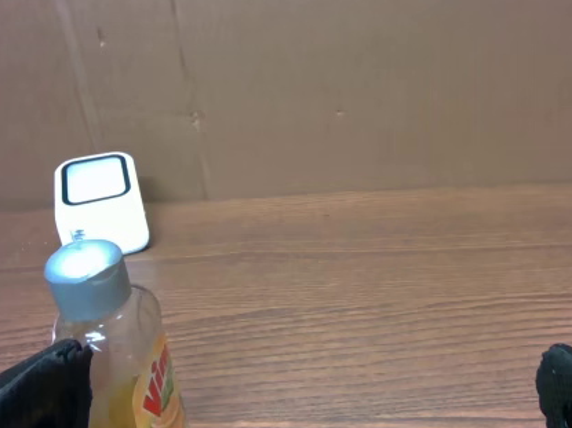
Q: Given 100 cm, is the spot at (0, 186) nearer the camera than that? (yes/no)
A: Yes
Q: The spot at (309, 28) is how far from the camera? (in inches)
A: 21.4
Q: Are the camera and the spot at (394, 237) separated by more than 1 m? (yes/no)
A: No
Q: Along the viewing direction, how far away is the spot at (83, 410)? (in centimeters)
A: 9.8
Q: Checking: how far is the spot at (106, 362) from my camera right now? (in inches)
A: 7.7
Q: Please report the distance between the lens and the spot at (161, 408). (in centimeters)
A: 21.9
